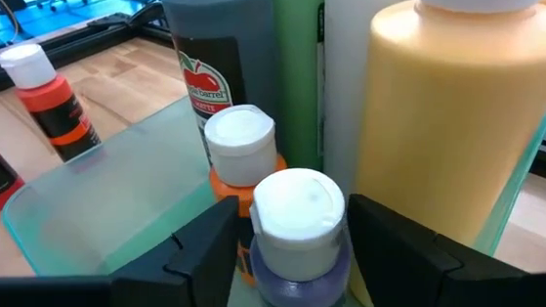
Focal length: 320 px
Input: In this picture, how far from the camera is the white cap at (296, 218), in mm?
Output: ~84mm
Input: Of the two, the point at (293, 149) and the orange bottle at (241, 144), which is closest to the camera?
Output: the orange bottle at (241, 144)
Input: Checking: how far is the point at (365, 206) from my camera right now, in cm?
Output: ~9.5cm
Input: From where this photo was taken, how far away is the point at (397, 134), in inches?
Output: ~3.6in
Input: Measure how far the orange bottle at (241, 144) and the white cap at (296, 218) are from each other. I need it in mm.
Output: ~40mm
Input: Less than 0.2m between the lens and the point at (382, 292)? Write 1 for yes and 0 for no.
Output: 1
